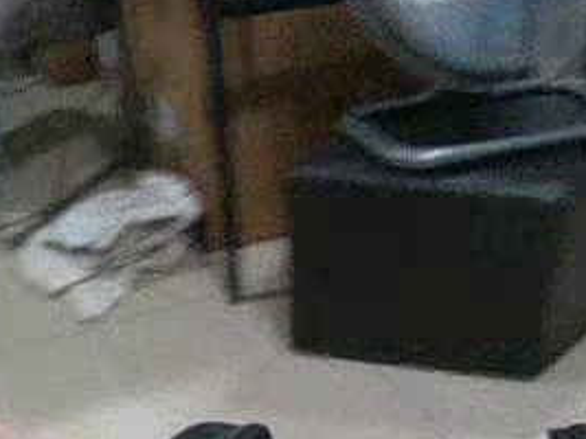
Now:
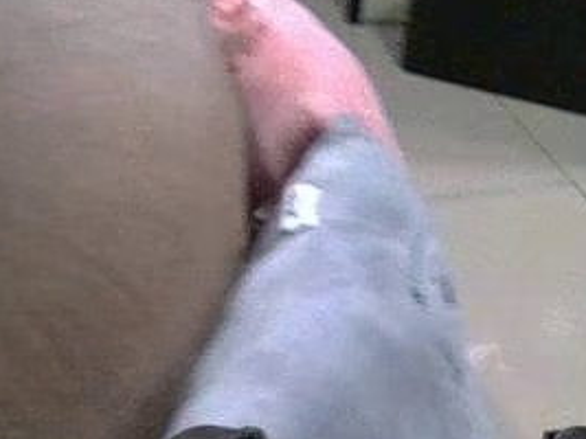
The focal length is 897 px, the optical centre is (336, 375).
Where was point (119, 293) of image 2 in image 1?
out of view
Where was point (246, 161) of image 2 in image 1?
out of view
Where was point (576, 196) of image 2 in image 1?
out of view
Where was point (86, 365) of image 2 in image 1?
out of view
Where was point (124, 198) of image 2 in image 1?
out of view
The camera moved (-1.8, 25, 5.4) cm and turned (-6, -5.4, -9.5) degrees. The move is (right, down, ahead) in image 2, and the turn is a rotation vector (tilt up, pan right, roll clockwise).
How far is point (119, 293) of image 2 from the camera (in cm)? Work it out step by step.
In image 1: out of view, so can't triangulate
Depth by eye ≈ 35.5 cm
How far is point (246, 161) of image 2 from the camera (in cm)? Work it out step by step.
In image 1: out of view, so can't triangulate
Depth by eye ≈ 48.9 cm
